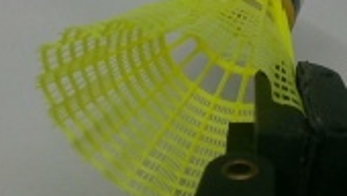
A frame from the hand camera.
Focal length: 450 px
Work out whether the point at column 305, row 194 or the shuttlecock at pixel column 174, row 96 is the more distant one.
The shuttlecock at pixel column 174, row 96
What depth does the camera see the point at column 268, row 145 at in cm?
7.8 centimetres
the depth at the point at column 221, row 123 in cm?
15.1 centimetres
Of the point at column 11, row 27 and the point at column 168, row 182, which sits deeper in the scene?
The point at column 11, row 27
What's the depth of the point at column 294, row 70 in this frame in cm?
10.5 centimetres
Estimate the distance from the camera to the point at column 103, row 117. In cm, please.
14.2 centimetres
